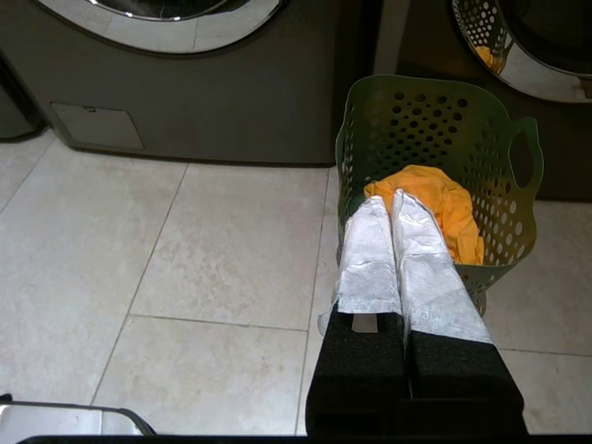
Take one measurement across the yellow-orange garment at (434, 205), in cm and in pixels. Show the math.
Real span ≈ 20.4 cm
Edge pixels: (392, 175), (483, 241)
Span in the image = √((483 − 392)² + (241 − 175)²) = 112 px
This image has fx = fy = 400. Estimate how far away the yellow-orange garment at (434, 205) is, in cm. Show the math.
Depth = focal length × real span ÷ span in the image = 400 × 20.4 ÷ 112 = 72.9 cm
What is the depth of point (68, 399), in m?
0.646
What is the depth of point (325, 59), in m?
0.749
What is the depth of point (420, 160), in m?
0.863
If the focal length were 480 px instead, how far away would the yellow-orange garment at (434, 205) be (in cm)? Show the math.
Depth = focal length × real span ÷ span in the image = 480 × 20.4 ÷ 112 = 87.4 cm
